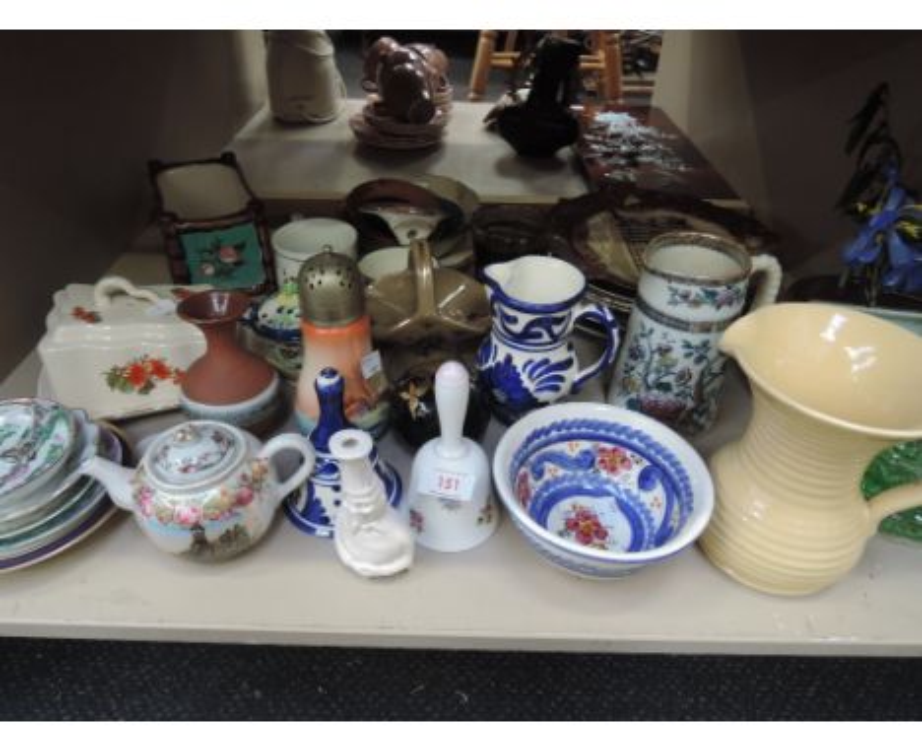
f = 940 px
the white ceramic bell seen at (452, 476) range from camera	68.9 centimetres
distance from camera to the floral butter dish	79.3 centimetres
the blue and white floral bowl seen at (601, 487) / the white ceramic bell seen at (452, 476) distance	13.8 centimetres
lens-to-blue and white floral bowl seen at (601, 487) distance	75.7 centimetres
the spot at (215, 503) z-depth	65.6 centimetres
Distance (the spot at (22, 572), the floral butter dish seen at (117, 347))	19.8 centimetres
